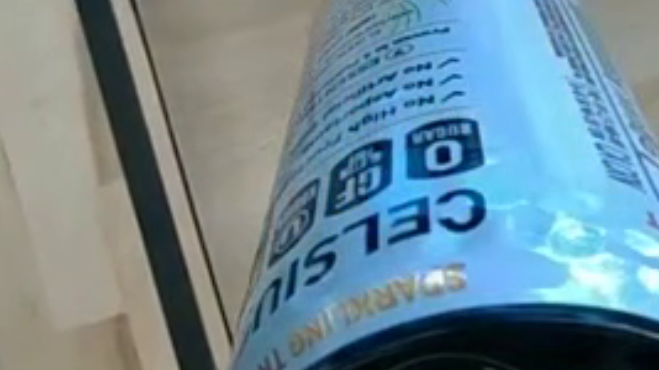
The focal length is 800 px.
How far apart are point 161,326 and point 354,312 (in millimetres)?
387

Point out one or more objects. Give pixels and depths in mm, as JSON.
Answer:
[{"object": "slim silver can", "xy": [480, 238], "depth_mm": 73}]

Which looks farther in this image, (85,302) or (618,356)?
(85,302)

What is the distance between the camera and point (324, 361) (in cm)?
7.0

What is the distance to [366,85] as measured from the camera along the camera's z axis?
0.107 metres

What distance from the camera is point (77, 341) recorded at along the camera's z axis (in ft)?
1.499

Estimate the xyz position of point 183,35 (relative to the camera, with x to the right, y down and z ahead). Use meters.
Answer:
(-0.048, -0.050, 0.285)

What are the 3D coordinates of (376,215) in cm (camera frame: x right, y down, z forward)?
(0.5, 0.3, 8.1)

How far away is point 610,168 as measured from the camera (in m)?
0.084

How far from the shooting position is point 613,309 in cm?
6.5

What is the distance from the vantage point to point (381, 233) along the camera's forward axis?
78 mm

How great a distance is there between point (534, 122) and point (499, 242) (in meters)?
0.023

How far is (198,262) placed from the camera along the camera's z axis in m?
0.259

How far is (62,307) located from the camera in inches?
18.15

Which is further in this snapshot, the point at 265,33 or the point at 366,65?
the point at 265,33

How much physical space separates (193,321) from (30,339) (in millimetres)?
263

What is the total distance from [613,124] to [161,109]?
20.7cm

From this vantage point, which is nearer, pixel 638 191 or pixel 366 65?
pixel 638 191
